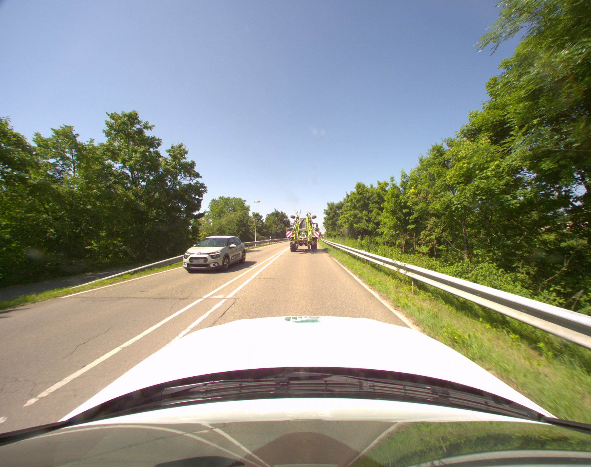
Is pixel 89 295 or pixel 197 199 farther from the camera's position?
pixel 197 199

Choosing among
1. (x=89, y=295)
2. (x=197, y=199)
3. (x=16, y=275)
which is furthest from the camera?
(x=197, y=199)

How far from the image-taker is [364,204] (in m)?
30.3

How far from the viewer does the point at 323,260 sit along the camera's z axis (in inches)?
481

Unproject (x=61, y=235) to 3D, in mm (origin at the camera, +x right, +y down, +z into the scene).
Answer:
(-12757, 184, 11837)

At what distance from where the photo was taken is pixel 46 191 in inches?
397

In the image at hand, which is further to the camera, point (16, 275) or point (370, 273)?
point (16, 275)

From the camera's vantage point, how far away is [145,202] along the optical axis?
57.0 ft

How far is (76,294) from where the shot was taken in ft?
18.7

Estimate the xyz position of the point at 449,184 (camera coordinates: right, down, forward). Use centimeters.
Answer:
(557, -174, 825)

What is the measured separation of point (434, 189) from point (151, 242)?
19935mm

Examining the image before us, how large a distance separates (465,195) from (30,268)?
1808 cm

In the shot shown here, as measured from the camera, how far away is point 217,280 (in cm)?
733

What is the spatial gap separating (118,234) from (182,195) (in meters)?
6.93

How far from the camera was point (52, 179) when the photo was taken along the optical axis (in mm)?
11712

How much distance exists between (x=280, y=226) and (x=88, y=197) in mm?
65225

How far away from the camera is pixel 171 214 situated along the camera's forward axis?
59.7ft

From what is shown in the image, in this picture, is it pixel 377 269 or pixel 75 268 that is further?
pixel 75 268

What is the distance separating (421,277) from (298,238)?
1356 cm

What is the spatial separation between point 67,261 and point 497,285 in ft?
63.1

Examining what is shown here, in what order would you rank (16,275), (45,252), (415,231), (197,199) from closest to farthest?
(16,275) < (45,252) < (197,199) < (415,231)

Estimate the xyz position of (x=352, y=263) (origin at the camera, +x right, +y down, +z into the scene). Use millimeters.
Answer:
(2321, 1369, 9678)

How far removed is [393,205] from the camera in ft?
62.6
